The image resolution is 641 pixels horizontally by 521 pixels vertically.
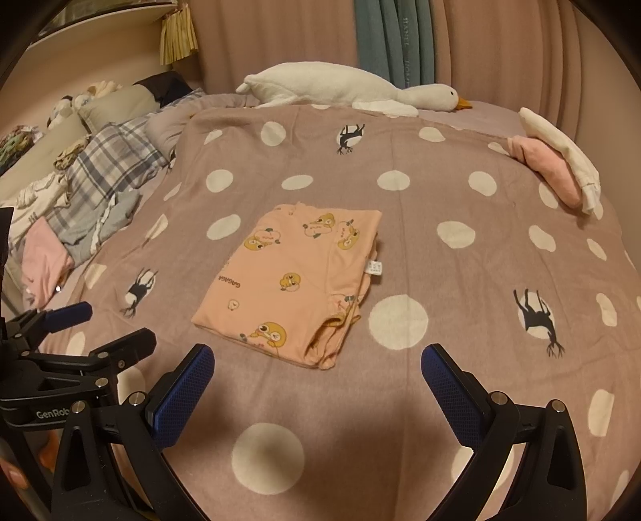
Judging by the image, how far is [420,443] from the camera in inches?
6.46

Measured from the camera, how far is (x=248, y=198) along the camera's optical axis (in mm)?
477

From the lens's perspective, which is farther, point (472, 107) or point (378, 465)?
point (472, 107)

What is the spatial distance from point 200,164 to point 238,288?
433 millimetres

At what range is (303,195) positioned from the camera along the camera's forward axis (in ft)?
1.50

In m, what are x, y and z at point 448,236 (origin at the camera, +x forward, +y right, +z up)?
(0.338, 0.195, 0.060)

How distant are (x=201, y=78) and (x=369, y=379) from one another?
1819 millimetres

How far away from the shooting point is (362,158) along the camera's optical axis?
0.50m

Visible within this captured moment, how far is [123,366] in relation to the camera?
0.10 m

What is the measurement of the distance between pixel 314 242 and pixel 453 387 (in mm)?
256

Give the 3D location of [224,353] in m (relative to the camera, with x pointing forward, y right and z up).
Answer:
(0.247, -0.105, -0.085)

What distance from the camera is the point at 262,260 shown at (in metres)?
0.30

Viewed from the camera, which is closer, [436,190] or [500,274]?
[500,274]

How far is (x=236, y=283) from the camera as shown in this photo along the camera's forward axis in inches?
11.04

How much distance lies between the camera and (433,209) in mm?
386

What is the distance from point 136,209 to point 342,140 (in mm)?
609

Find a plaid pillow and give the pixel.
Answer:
(107, 169)

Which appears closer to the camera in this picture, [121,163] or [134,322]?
[134,322]
